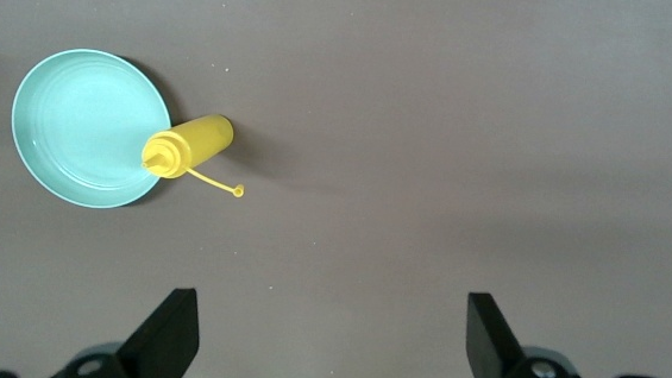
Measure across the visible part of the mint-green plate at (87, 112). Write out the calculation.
Physical span ≈ 19.7 cm
Edges: (72, 202), (105, 52)
Apparent span = √((105 - 72)² + (202 - 52)²) = 154 px
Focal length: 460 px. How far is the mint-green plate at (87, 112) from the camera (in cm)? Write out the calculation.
Distance = focal length · physical span / apparent span = 460 · 19.7 / 154 = 58.8 cm
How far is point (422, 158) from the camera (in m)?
0.580
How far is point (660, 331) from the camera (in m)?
0.611
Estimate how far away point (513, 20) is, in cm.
54.8
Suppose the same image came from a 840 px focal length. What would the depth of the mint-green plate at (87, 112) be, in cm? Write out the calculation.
Distance = focal length · physical span / apparent span = 840 · 19.7 / 154 = 107.5 cm
